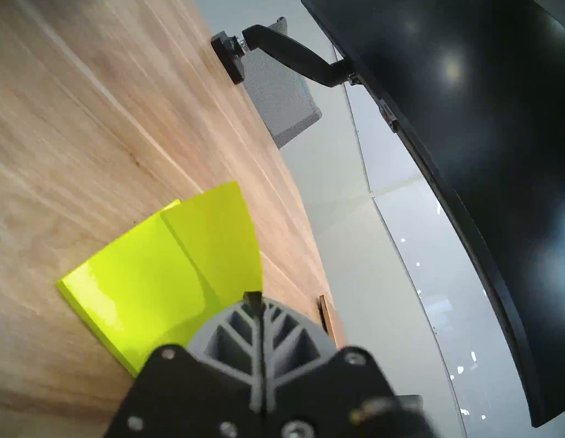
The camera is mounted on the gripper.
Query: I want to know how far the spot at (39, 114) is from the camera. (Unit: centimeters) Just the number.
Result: 9.2
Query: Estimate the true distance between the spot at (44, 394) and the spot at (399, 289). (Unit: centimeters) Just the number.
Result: 268.9
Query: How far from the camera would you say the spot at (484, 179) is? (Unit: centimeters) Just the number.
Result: 28.1
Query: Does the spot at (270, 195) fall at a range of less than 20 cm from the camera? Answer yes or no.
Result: no
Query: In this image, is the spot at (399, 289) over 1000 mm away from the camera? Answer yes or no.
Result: yes
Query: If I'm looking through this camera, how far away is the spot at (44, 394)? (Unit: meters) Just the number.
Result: 0.060
